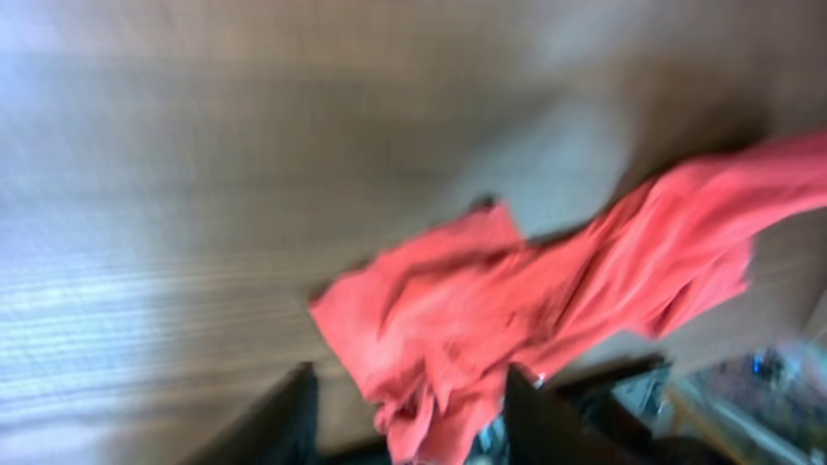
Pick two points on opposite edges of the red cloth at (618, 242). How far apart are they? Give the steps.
Actual size: about 48.2 cm
Edges: (362, 391), (800, 138)
Apparent size = sqrt((800 - 362)^2 + (391 - 138)^2) = 506 px
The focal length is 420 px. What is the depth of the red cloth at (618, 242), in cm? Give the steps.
Depth = focal length * actual size / apparent size = 420 * 48.2 / 506 = 40.0 cm
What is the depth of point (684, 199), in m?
0.42
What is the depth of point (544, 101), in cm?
34.6
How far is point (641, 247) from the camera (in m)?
0.43
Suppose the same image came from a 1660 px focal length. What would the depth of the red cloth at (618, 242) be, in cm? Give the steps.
Depth = focal length * actual size / apparent size = 1660 * 48.2 / 506 = 158.1 cm
